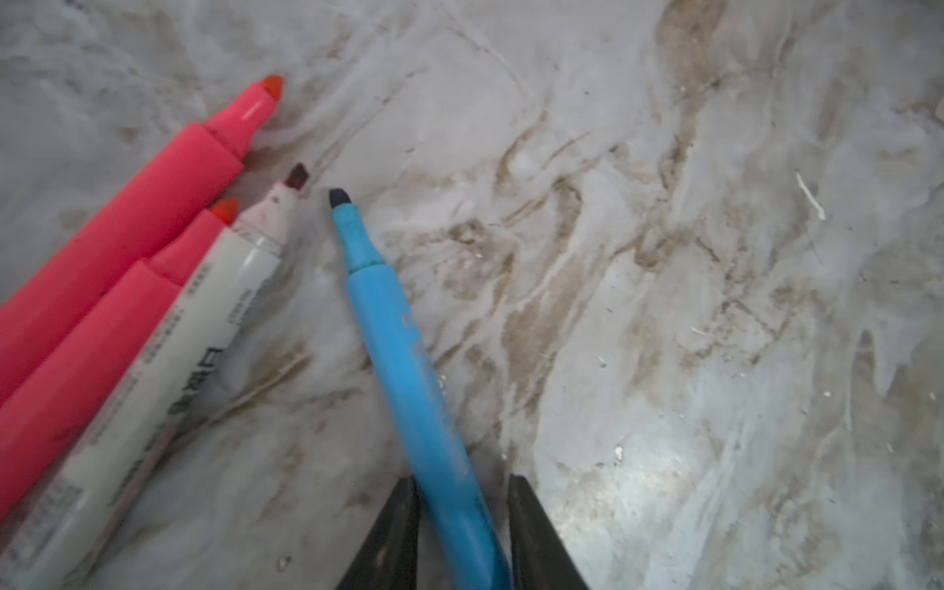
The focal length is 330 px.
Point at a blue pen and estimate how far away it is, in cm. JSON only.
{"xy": [404, 371], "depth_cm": 8.7}
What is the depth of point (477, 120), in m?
0.11
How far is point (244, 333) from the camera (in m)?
0.10
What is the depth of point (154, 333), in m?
0.08
